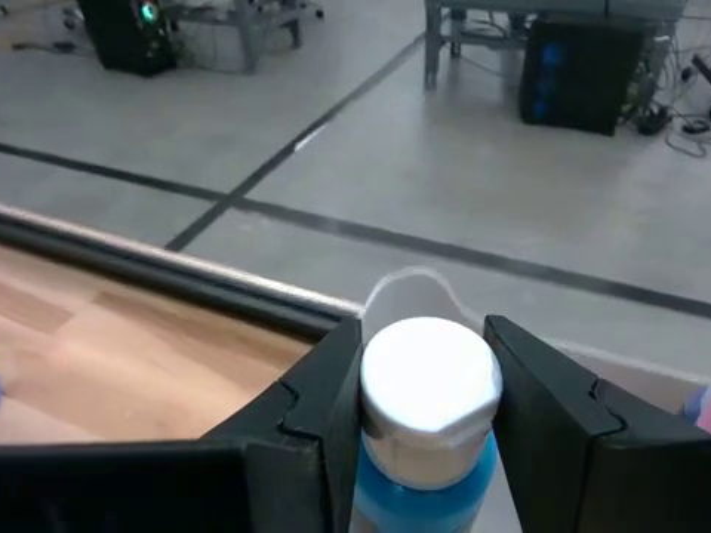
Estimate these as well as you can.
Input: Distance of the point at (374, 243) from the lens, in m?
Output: Maybe 1.728 m.
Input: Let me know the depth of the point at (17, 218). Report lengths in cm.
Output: About 39.9 cm from the camera.
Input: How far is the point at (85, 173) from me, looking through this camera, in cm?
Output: I'd estimate 222.6 cm.
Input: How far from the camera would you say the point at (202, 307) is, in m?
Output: That's 0.332 m.
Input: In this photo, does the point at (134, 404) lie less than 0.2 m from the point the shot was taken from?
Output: no
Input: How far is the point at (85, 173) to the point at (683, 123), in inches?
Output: That's roughly 113.0 in.
